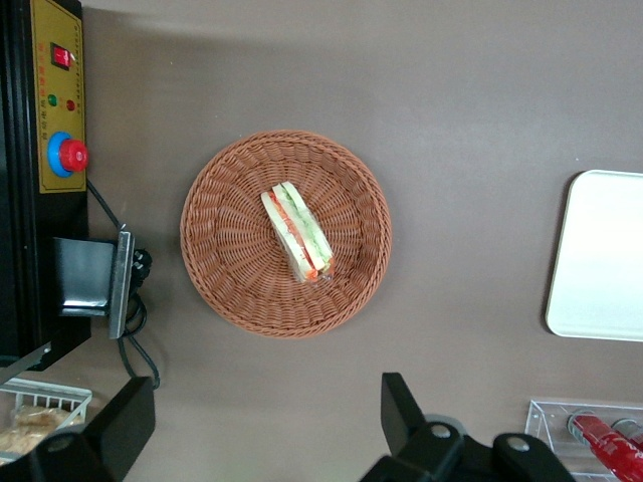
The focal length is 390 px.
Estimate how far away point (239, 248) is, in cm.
58.7
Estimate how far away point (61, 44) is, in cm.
49.1
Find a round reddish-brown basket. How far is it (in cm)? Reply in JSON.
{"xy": [232, 270], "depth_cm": 59.3}
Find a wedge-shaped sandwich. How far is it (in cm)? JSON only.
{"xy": [295, 232], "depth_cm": 50.1}
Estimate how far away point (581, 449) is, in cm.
67.2
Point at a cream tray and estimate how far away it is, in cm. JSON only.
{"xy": [603, 262], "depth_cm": 61.1}
